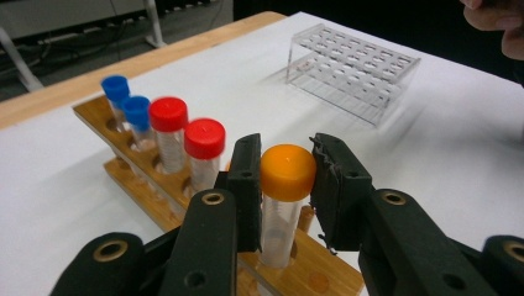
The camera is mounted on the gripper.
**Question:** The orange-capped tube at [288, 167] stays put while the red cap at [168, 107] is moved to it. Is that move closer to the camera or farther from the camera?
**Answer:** Closer

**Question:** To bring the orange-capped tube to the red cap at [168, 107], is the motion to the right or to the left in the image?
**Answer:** Left

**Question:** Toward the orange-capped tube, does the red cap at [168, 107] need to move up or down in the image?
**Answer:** Down

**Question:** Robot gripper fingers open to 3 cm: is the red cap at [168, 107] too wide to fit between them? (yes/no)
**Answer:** No

